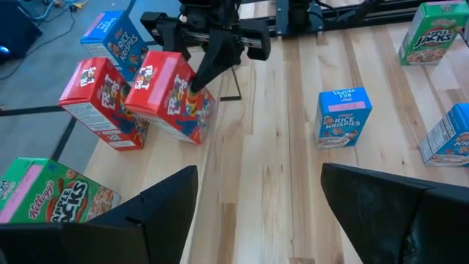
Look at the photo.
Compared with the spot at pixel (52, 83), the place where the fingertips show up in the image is lower.
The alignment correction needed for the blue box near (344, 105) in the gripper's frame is 15.7 centimetres right and 2.8 centimetres down.
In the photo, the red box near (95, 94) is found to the left of the gripper.
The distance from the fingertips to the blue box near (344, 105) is 31.0 centimetres.
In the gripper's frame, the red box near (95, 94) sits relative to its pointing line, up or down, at 0.5 centimetres up.
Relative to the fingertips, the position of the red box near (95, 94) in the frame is higher.
